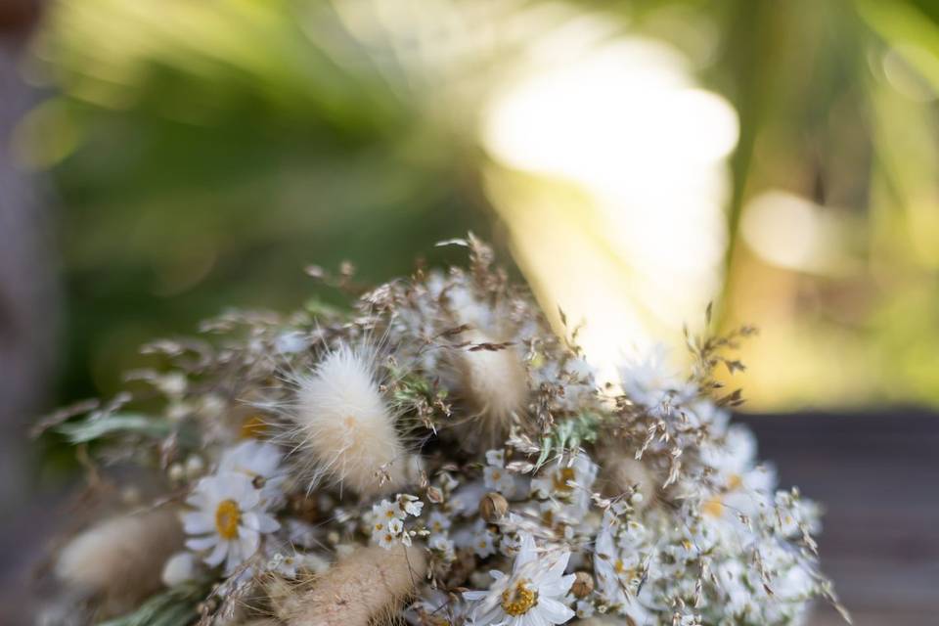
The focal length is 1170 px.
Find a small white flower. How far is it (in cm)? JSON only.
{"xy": [227, 519], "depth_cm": 27.3}
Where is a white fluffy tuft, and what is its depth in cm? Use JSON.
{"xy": [348, 425], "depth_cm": 25.8}
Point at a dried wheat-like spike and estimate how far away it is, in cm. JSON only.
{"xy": [121, 558], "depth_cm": 28.6}
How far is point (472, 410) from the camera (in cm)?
27.0
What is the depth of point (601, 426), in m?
0.274
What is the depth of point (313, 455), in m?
0.265
